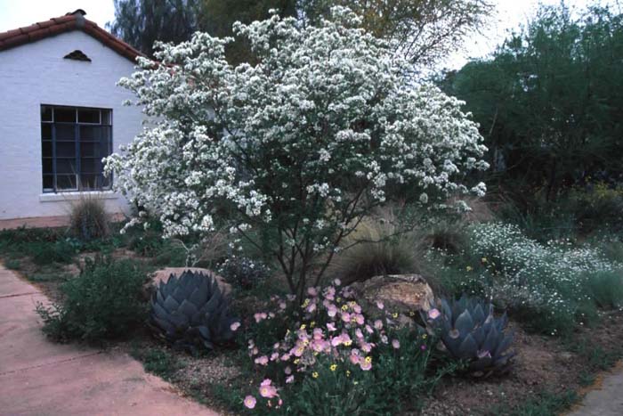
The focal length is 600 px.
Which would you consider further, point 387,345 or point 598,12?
point 598,12

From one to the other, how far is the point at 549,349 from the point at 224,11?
1594 cm

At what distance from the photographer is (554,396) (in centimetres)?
439

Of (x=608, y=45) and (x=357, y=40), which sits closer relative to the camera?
(x=357, y=40)

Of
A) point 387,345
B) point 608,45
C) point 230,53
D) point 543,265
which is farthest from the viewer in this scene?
point 230,53

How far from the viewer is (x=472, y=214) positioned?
9.70 m

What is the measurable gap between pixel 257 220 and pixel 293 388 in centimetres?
135

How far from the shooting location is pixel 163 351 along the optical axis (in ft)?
16.7

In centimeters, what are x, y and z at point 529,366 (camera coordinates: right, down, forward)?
(182, 133, 500)

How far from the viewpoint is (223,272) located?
6797mm

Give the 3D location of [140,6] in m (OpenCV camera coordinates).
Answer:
(-8.16, -9.58, 28.39)

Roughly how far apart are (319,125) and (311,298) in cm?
151

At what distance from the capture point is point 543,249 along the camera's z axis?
7949mm

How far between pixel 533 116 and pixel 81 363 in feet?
28.6

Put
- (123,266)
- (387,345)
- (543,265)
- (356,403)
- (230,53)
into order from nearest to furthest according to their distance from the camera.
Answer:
(356,403) → (387,345) → (123,266) → (543,265) → (230,53)

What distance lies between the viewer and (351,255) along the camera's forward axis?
22.2 ft

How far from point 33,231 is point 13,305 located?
4.00 m

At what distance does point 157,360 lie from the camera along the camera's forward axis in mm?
4906

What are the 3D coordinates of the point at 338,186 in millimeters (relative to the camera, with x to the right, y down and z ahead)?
(228, -179, 5004)

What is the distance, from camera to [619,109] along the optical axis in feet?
33.7

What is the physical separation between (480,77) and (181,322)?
8245mm

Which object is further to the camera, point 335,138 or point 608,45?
point 608,45

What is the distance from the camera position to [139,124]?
44.0 feet
